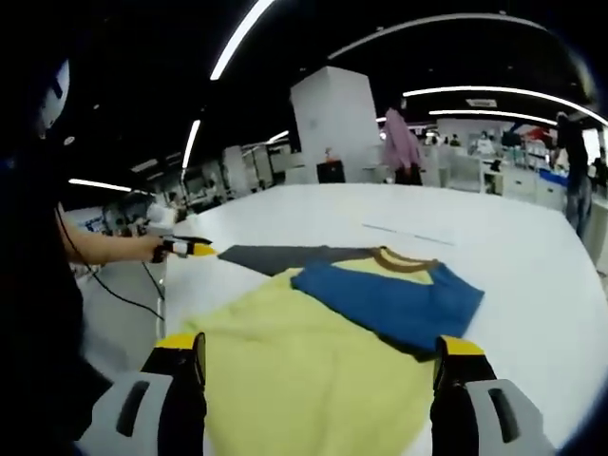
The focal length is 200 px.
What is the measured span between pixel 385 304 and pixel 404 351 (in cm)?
8.5

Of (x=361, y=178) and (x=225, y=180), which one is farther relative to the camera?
(x=225, y=180)

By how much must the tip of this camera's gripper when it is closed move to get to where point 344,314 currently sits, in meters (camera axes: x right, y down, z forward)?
(0.029, 0.044, 0.145)

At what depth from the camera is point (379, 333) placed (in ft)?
0.742

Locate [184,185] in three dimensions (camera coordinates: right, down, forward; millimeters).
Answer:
(-3482, -1567, 4377)

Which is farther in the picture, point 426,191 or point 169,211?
point 426,191

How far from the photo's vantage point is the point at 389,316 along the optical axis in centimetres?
24.6

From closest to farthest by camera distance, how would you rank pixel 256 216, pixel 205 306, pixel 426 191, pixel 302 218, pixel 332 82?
1. pixel 205 306
2. pixel 302 218
3. pixel 426 191
4. pixel 256 216
5. pixel 332 82

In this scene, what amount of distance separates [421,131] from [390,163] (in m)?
3.589

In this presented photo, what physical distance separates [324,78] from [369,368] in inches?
136.84

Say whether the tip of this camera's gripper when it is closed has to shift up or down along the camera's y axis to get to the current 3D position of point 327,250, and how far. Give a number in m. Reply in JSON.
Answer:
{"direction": "up", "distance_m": 0.042}

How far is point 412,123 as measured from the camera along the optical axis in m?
4.654

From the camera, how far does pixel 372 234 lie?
20.32 inches

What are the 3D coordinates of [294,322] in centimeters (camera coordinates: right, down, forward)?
(-3.2, 11.4, 27.9)

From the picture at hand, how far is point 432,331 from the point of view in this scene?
19.8 cm

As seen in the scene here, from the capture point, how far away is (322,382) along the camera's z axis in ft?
0.599

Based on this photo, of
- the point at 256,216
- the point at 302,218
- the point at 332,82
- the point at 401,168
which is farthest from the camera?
the point at 332,82

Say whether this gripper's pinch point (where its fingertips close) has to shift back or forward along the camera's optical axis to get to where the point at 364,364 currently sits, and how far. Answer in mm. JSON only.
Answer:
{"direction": "forward", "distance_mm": 66}

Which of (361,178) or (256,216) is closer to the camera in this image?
(256,216)

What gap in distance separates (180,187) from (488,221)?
5.911 meters

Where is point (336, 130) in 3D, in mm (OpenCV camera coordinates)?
(317, -1725, 2693)

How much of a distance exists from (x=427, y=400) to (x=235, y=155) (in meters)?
5.909

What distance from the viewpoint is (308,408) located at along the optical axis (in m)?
0.154

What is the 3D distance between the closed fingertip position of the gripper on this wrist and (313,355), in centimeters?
12.3

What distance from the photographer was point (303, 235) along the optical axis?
0.600 metres

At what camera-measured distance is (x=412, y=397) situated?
0.138 meters

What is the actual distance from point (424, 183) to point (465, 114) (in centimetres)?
485.7
